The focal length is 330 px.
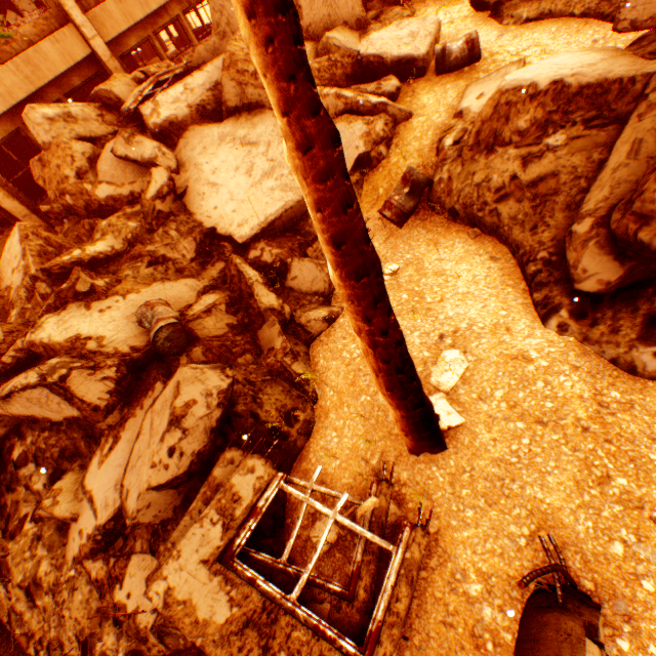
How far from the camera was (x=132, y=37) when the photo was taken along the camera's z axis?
1020 centimetres

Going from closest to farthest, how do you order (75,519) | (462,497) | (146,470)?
(462,497) < (146,470) < (75,519)

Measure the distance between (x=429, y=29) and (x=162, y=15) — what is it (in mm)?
8951

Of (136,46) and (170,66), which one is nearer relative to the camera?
(170,66)

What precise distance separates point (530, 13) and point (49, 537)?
12.8m

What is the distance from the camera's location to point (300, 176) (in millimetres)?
1956

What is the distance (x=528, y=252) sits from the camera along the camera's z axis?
410 cm

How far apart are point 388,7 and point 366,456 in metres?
13.6

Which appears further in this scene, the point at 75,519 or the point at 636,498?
the point at 75,519

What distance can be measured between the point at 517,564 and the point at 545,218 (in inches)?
149

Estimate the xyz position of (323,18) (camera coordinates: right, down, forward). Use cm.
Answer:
(-13, -851, 903)

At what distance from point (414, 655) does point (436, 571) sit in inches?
23.2

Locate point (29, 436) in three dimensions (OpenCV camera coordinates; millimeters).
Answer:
(-4572, 1655, 5020)

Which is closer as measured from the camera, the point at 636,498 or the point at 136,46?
the point at 636,498

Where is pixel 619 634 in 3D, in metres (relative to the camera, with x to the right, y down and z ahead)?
(1.91, 2.01, 2.15)

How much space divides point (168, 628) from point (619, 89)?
26.1ft

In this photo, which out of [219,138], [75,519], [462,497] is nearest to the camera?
[462,497]

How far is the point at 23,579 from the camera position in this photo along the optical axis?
4355 millimetres

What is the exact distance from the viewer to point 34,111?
781cm

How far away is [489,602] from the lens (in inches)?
101

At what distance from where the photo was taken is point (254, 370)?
5.00 meters

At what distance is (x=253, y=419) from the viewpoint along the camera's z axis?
4.18 m

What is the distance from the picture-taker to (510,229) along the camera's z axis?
4.50m
